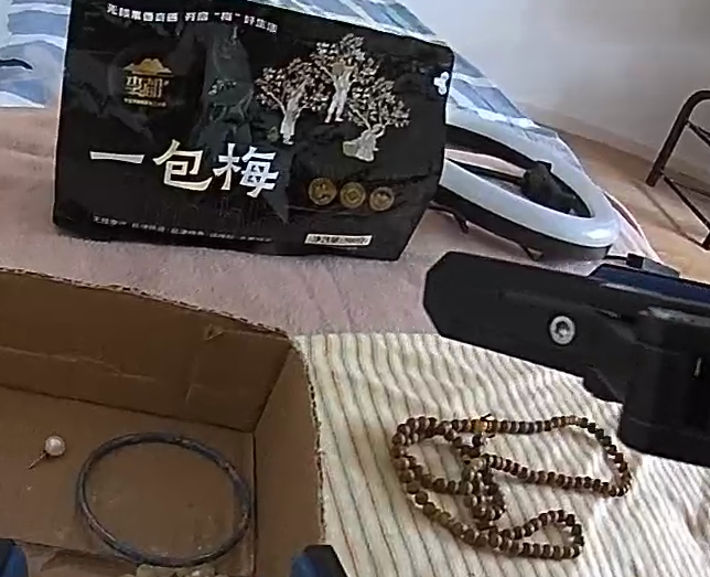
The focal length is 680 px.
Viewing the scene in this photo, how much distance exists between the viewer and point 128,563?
0.227 metres

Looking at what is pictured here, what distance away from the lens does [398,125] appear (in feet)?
1.386

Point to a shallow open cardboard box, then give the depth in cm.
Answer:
(294,465), 24.2 cm

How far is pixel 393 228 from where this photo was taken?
0.450m

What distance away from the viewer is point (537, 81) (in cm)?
197.6

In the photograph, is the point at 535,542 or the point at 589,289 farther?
the point at 535,542

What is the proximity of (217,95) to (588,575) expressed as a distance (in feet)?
1.065

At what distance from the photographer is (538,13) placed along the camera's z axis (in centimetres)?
182.6

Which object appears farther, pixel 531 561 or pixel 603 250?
pixel 603 250

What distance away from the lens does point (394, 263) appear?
18.66 inches

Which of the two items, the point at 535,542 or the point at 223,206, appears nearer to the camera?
the point at 535,542

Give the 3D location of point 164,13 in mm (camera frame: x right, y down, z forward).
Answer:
(-95, -154, 344)

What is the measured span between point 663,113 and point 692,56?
0.239m

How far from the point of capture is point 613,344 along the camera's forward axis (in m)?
0.109

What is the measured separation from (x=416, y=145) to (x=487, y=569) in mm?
254

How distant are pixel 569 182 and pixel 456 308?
587 mm

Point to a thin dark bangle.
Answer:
(164,503)

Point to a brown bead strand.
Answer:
(486, 484)

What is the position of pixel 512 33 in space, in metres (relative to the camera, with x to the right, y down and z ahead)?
(0.490, -0.732, 1.850)

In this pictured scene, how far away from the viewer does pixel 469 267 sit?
0.140m
